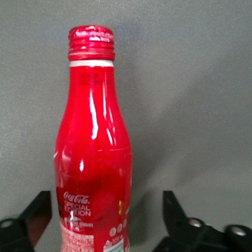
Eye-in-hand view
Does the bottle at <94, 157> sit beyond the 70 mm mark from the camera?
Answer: Yes.
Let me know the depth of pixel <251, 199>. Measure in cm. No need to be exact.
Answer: 18 cm.
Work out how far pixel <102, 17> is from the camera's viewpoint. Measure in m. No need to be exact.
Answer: 0.14 m.
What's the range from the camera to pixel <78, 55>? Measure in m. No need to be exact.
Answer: 0.11 m.
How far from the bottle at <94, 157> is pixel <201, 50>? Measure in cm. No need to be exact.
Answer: 11 cm.
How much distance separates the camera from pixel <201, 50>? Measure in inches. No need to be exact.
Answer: 6 in.
